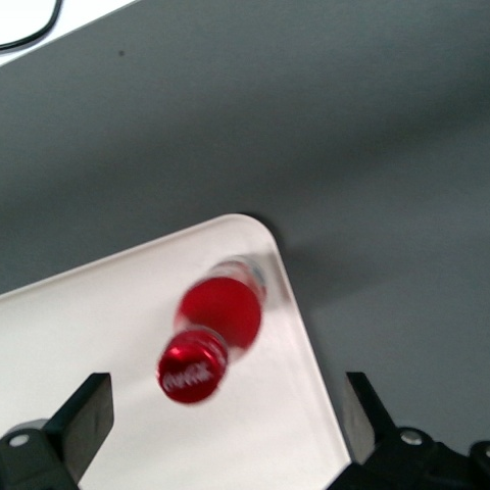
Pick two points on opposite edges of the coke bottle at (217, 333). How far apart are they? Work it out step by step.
True size: about 4.5 cm
Edges: (179, 303), (242, 353)
Size in pixels = sqrt((242 - 179)^2 + (353 - 303)^2) = 80 px
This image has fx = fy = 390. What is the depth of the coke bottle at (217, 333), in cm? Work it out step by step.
Distance = focal length * true size / size in pixels = 390 * 4.5 / 80 = 21.9 cm
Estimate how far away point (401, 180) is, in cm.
31.6
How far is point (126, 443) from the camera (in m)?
0.345
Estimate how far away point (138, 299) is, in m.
0.333
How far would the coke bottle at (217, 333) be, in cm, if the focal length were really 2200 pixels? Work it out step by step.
Distance = focal length * true size / size in pixels = 2200 * 4.5 / 80 = 123.8 cm
